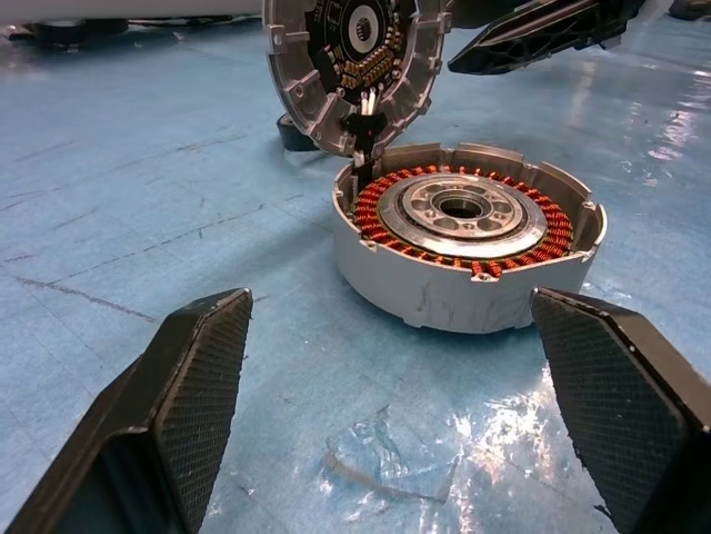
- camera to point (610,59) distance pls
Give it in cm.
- ~47.4 centimetres.
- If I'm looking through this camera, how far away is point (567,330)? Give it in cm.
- ~9.0 centimetres.
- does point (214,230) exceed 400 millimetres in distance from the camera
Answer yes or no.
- No.
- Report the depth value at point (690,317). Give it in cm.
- ~15.4 centimetres.
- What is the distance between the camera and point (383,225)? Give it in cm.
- ~15.3 centimetres.
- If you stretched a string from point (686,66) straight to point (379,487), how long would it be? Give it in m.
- ~0.555 metres.
